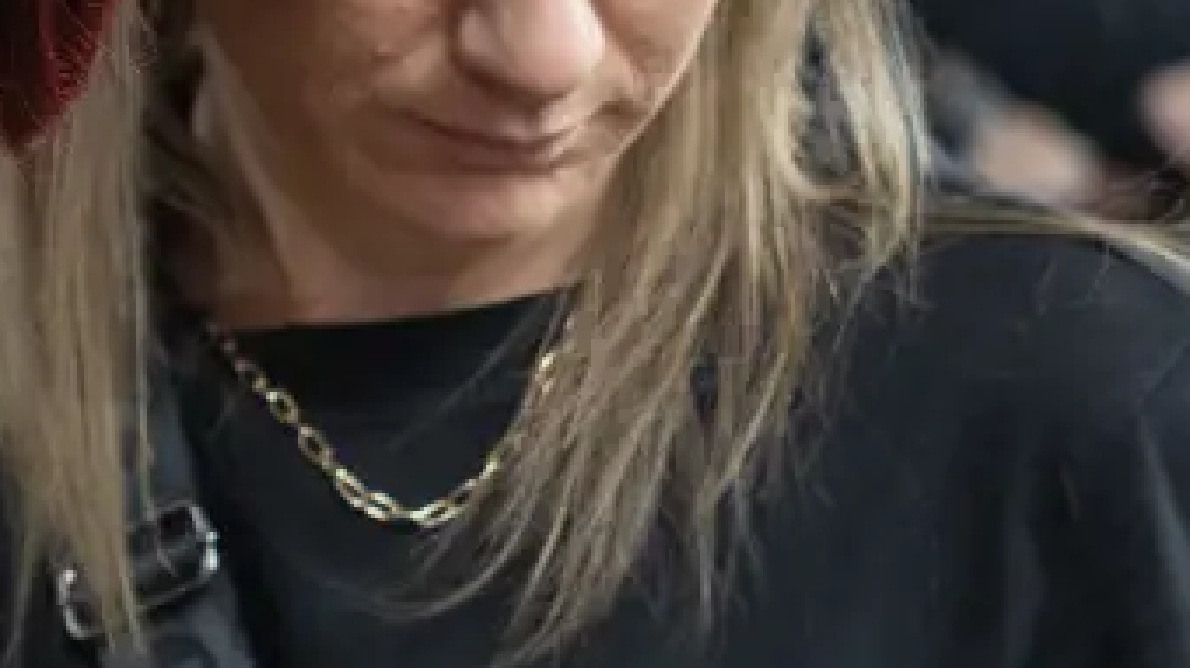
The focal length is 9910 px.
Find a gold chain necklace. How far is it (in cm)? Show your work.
Pixel: (365, 484)
Endpoints: (229, 372), (505, 463)
Size in the image = √((505 − 229)² + (463 − 372)²) = 291 px
True size ≈ 6.5 cm
Depth = focal length × true size / size in the image = 9910 × 6.5 / 291 = 221.4 cm
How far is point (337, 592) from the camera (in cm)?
217.7
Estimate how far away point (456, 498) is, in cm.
218.1
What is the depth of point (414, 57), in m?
2.102
